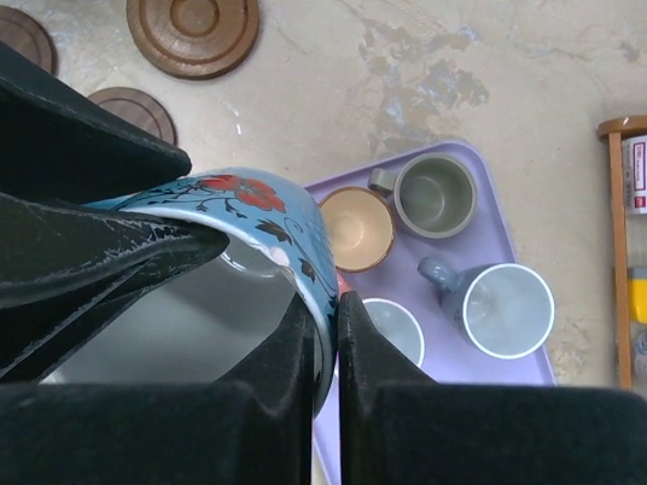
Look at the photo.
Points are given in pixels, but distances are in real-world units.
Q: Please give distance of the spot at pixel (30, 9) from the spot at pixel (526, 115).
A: 0.442 metres
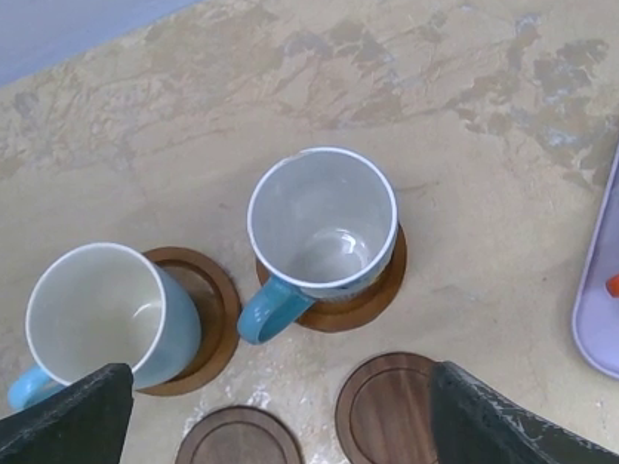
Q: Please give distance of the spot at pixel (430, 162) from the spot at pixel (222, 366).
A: 0.216 metres
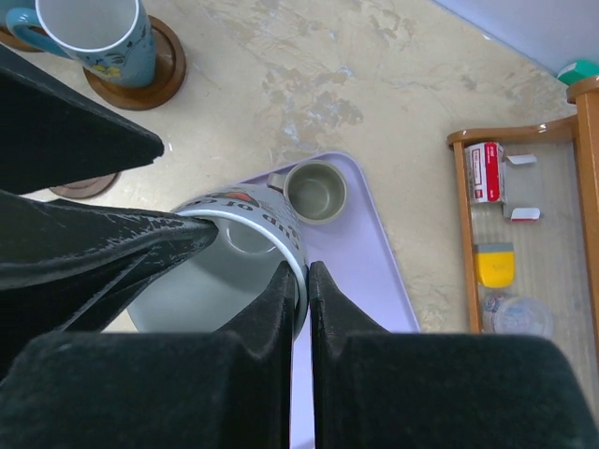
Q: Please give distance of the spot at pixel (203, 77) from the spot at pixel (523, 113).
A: 0.404 metres
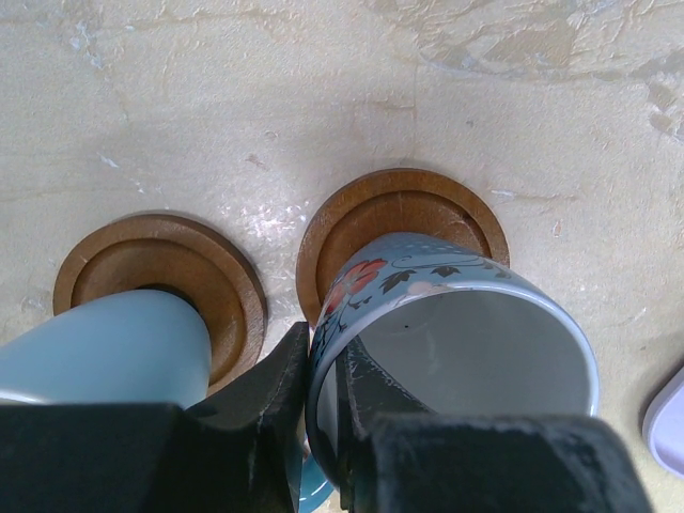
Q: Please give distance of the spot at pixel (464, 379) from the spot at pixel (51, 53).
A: 0.236 metres
